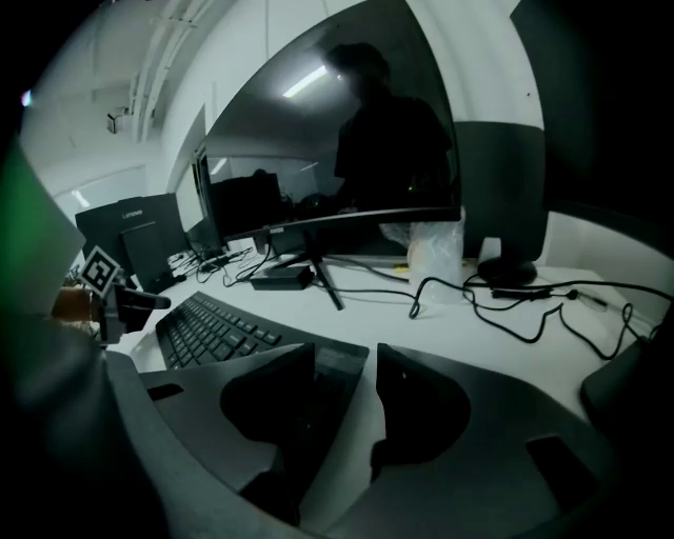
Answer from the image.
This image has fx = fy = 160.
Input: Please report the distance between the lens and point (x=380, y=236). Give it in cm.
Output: 31.7
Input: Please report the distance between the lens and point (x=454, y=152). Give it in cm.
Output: 12.7
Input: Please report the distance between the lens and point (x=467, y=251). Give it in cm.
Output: 25.5
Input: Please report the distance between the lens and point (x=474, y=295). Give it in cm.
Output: 17.6
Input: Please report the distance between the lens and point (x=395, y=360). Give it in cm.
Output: 7.7
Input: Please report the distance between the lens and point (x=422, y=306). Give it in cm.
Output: 19.0
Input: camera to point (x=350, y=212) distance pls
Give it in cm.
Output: 21.7
